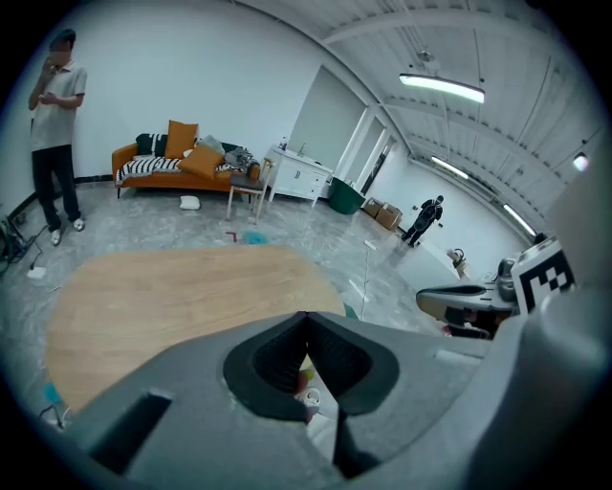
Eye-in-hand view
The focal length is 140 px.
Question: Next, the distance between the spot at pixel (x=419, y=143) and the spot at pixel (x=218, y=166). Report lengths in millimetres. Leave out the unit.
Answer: 4991

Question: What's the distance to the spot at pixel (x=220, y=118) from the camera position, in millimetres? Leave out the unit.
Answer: 1414

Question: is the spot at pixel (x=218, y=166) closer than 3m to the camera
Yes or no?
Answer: Yes.

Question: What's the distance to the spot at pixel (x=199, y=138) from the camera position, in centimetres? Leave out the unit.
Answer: 142.6

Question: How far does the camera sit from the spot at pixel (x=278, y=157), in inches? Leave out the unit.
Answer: 76.2

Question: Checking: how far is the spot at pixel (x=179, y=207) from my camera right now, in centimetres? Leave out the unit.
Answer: 122.0

